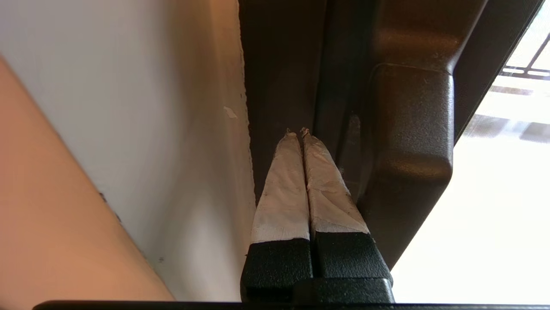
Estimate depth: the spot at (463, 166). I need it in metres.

1.44

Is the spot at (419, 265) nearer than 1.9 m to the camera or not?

Yes.

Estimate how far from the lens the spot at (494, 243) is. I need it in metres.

1.20

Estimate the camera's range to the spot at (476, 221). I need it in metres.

1.28

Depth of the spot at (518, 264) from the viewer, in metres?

1.14

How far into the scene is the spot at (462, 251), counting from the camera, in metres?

1.18

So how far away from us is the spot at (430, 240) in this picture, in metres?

1.21

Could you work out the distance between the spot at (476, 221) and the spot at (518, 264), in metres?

0.21

